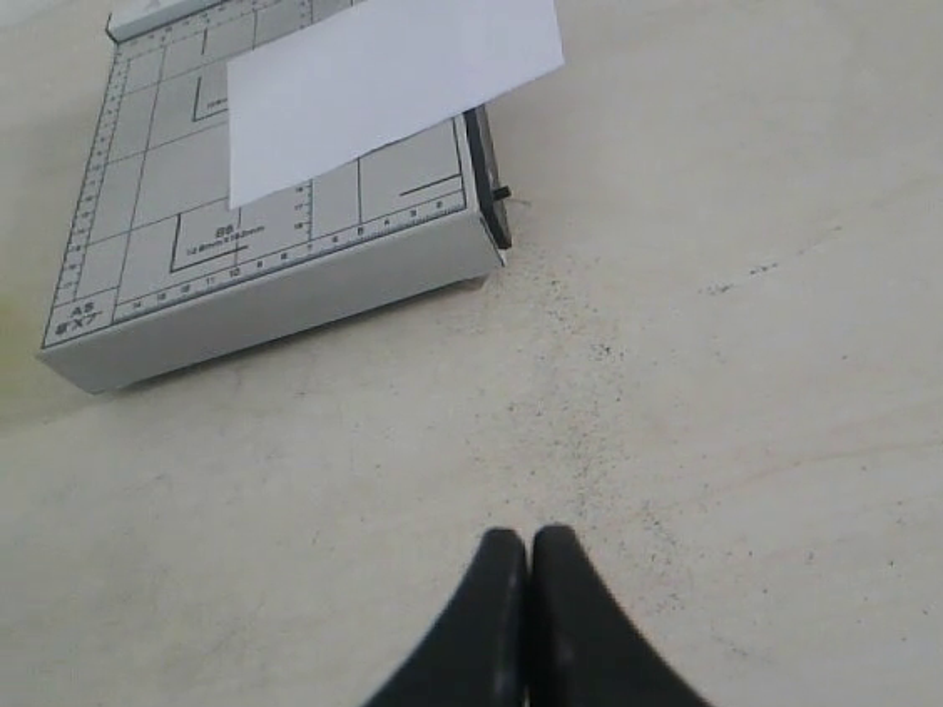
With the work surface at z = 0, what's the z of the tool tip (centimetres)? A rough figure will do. 12 centimeters
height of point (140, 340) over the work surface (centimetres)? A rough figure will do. 3 centimeters
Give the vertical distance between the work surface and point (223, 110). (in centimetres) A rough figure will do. 4 centimeters
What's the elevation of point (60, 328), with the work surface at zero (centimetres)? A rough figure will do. 4 centimeters
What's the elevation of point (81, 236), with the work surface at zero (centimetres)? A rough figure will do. 4 centimeters
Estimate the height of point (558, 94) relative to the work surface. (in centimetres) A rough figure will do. 0 centimeters
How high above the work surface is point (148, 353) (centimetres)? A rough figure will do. 2 centimeters
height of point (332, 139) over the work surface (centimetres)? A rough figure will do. 4 centimeters
